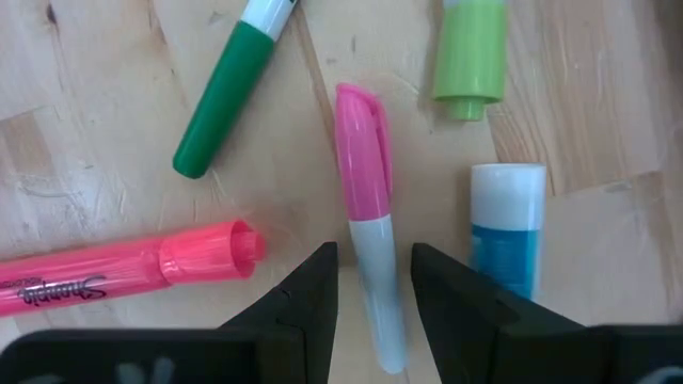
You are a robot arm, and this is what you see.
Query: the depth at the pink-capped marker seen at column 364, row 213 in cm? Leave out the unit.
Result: 9.0
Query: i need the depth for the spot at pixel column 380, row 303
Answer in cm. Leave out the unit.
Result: 9.6
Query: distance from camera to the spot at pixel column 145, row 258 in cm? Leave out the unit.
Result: 9.4
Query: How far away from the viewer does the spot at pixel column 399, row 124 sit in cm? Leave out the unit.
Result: 9.3
